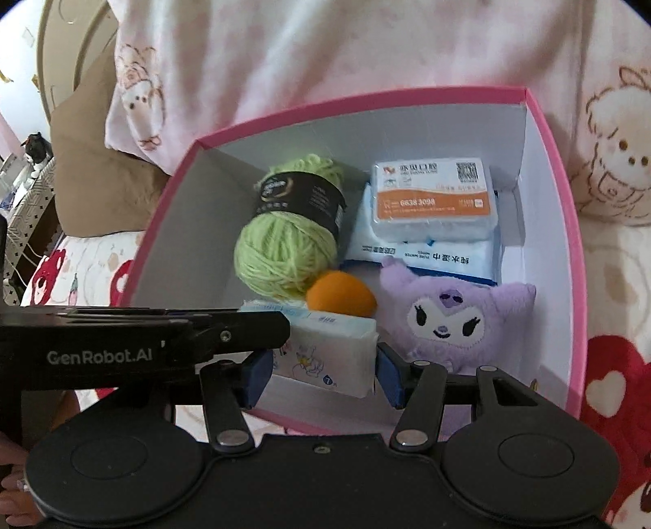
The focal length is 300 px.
Find a tissue pack. Give the pixel, then the depth in m. Write 'null' for anything that's not in the picture.
=> [325, 349], 0.124 m
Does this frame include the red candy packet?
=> No.
What's the distance to the spot at [399, 463] from the camera position?
=> Approx. 0.049 m.
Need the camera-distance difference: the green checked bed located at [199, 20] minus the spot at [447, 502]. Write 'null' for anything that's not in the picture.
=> null
How far apart, point to point, are the pink box located at [570, 243] and the spot at [341, 23]? Write 'null' for anything that's not in the picture.
=> Approx. 0.200 m.
